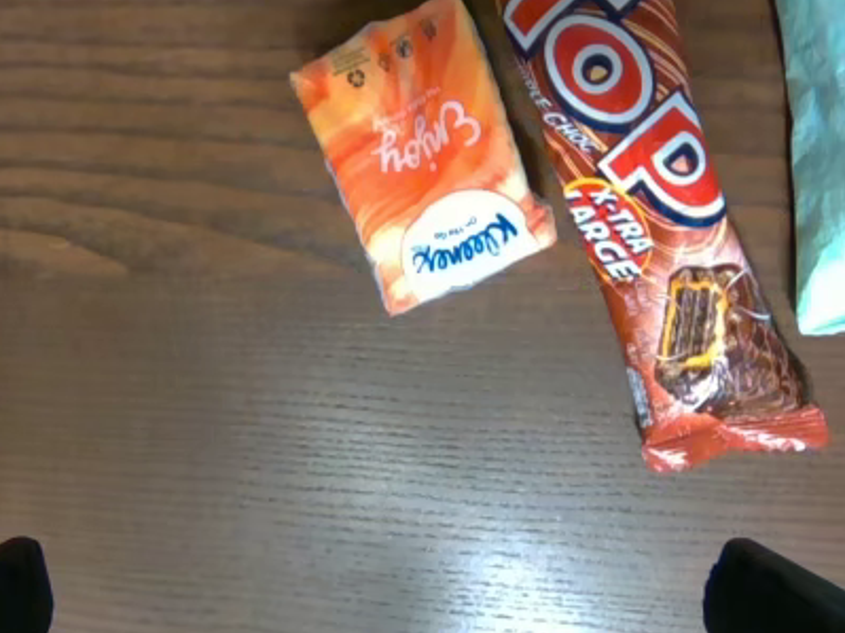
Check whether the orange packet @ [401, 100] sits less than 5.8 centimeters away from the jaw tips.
No
